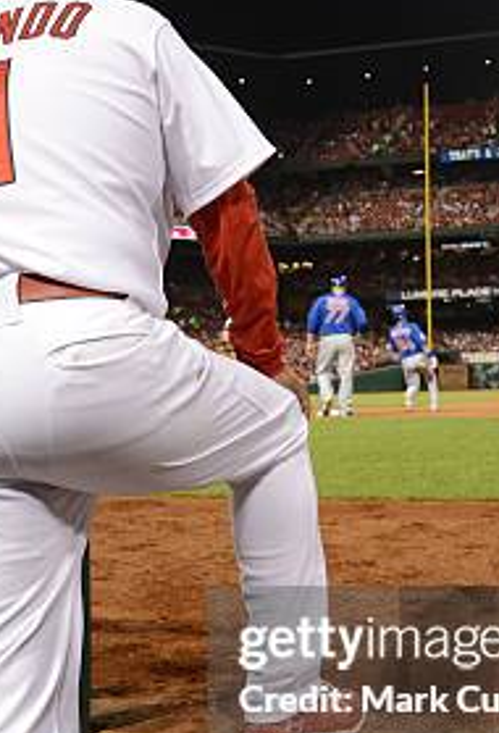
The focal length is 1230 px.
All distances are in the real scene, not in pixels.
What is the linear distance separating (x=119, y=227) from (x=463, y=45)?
1908 inches

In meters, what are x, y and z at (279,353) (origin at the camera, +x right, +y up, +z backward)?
(0.06, 0.02, -2.27)

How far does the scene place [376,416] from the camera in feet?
57.7

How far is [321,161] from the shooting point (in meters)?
50.3

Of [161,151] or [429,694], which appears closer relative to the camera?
[161,151]

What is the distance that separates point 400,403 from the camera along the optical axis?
23.2 meters

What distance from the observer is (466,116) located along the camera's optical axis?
49.7m

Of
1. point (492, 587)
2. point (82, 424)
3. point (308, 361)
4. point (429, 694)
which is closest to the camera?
point (82, 424)

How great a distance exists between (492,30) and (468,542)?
49.1 meters

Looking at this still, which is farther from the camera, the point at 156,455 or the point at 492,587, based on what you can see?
the point at 492,587

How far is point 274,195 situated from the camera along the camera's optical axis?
5099 cm

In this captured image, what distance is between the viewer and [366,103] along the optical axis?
2039 inches

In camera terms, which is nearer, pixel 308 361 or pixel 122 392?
pixel 122 392

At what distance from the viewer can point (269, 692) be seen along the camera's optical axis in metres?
2.47

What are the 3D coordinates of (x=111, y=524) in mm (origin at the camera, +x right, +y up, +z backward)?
(-745, -856, -6722)

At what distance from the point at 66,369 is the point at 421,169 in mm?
49280

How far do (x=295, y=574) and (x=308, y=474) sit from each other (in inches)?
7.9

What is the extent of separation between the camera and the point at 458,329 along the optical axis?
158ft

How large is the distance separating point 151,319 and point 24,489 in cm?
33

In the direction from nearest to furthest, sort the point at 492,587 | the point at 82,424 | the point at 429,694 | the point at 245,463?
the point at 82,424, the point at 245,463, the point at 429,694, the point at 492,587

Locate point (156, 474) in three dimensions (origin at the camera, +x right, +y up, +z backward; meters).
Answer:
(-0.15, -0.18, -2.05)

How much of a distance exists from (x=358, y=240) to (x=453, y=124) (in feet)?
22.3

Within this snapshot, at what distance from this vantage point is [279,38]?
5105 cm
